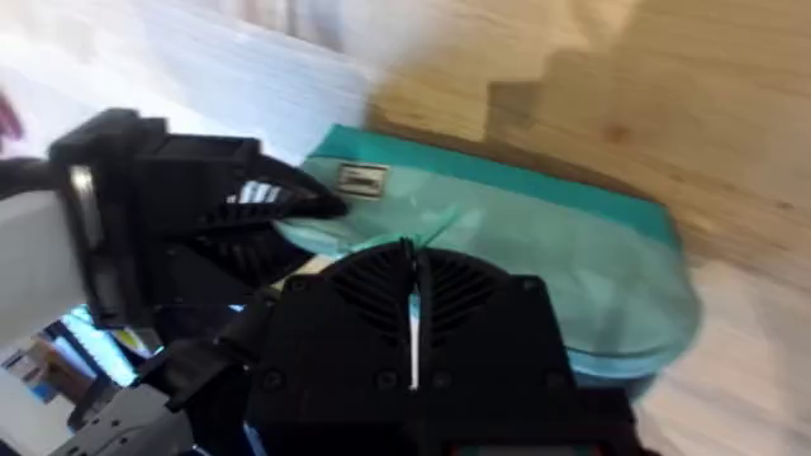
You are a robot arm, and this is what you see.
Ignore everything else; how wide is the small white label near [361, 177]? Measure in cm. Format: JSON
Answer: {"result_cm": 1.9}
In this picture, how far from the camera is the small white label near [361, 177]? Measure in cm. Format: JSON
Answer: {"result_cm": 26.7}
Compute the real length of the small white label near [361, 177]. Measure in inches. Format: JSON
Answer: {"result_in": 1.1}
